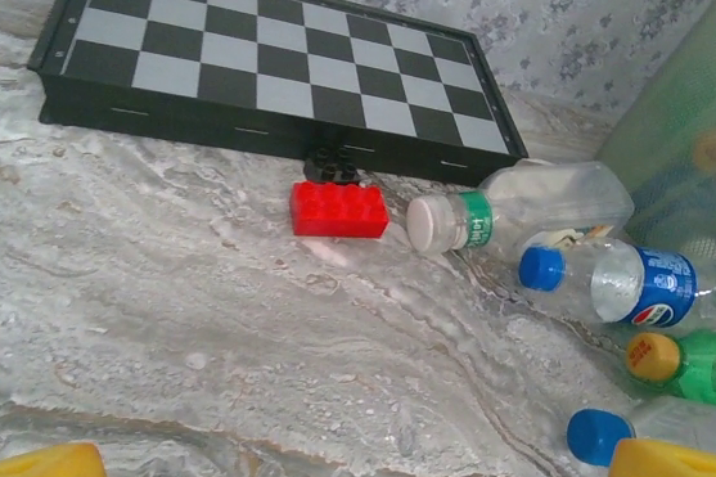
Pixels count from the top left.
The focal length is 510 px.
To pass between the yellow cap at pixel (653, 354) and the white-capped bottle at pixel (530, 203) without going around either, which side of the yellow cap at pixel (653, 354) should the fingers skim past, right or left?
left
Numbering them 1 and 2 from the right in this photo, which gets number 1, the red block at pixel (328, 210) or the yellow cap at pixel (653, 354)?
the yellow cap
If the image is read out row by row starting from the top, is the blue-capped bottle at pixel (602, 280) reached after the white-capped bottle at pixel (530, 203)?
yes
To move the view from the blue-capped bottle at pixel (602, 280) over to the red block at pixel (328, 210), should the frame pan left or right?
left
